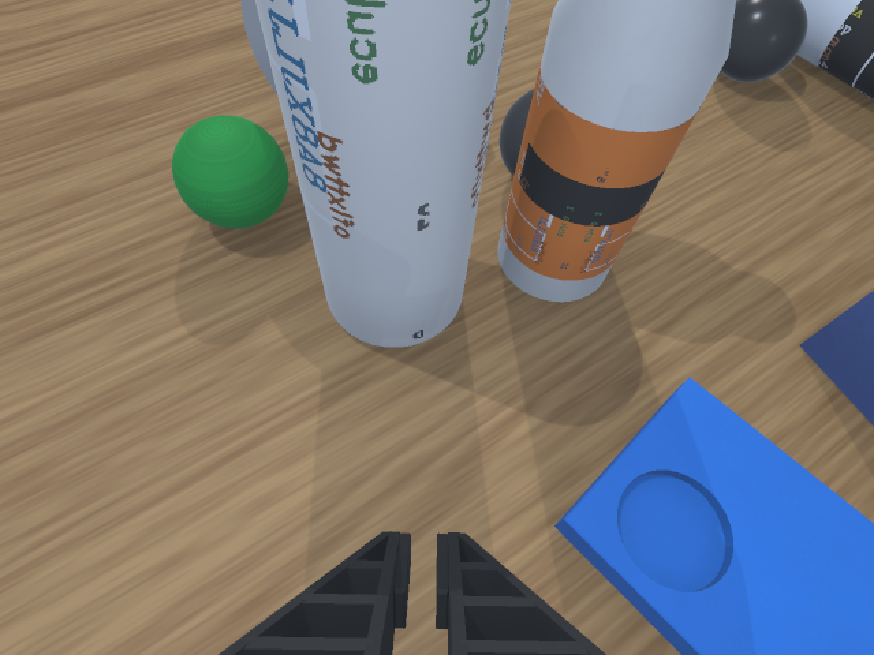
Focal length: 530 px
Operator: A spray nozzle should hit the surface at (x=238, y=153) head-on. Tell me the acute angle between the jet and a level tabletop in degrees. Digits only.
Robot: 56
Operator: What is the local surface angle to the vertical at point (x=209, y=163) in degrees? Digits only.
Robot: 53
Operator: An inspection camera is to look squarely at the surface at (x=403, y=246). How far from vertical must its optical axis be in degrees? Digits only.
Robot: 90
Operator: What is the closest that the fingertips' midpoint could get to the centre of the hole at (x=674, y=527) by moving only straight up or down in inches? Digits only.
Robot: 3
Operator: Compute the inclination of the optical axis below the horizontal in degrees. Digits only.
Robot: 60
